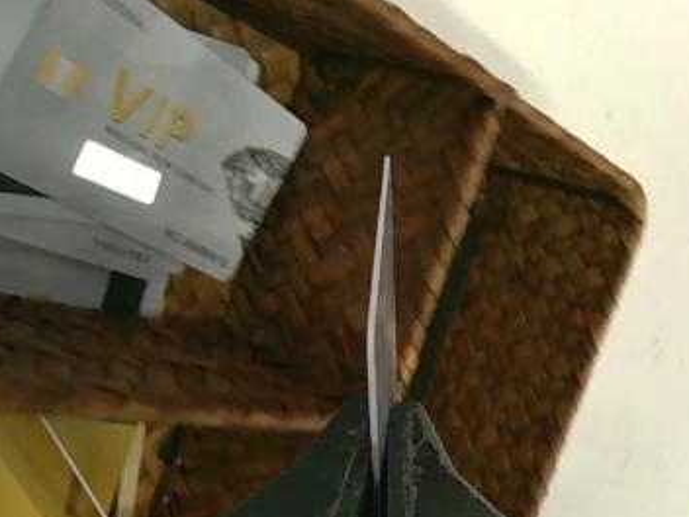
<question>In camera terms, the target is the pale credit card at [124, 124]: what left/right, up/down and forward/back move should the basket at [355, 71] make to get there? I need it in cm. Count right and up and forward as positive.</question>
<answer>(-5.6, -2.4, -3.7)</answer>
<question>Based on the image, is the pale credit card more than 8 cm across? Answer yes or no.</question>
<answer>no</answer>
